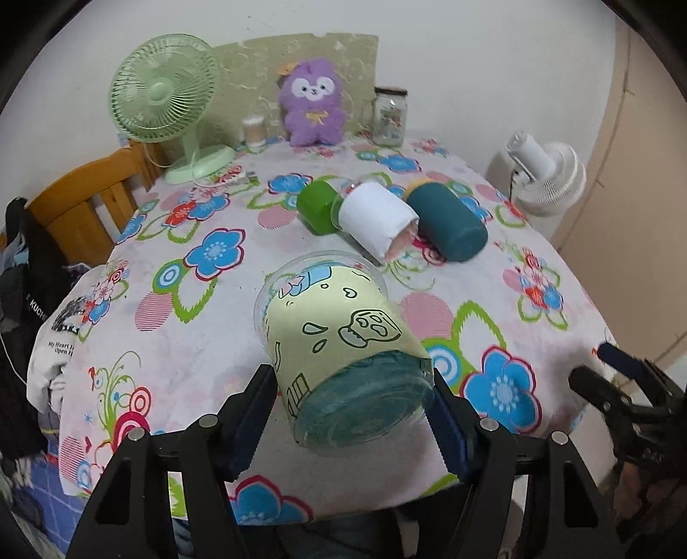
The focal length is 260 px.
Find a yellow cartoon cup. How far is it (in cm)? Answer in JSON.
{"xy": [354, 375], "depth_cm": 7.9}
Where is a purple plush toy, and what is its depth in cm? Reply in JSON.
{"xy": [311, 93], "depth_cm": 43.1}
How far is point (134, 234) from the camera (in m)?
0.332
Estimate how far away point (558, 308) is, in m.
0.249
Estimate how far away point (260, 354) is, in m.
0.215
